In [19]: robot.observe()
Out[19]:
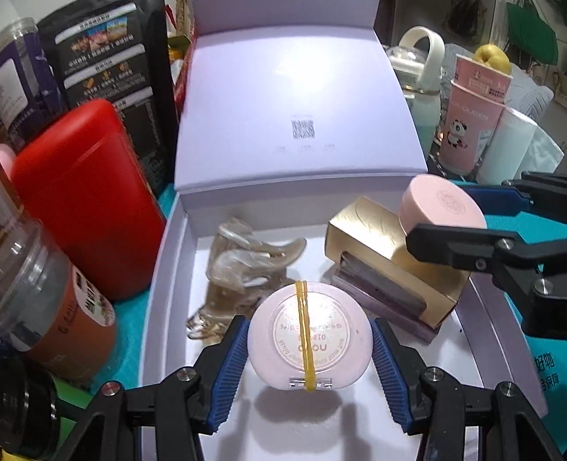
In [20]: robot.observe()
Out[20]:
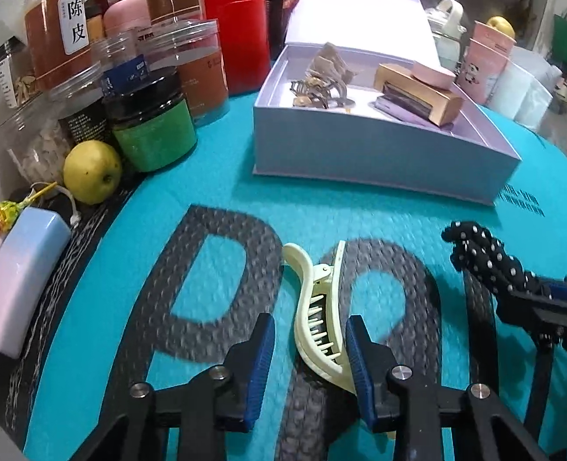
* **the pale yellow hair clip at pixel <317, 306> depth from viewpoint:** 0.130 m
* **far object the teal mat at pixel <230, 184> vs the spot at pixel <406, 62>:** the spot at pixel <406, 62>
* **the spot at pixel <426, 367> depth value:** 0.115 m
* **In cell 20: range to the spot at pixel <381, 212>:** 0.184 m
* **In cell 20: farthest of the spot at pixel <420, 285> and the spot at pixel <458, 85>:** the spot at pixel <458, 85>
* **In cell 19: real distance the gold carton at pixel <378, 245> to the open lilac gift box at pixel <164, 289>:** 0.141 m
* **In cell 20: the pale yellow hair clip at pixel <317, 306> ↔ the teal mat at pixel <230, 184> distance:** 0.117 m
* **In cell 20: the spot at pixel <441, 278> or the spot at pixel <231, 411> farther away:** the spot at pixel <441, 278>
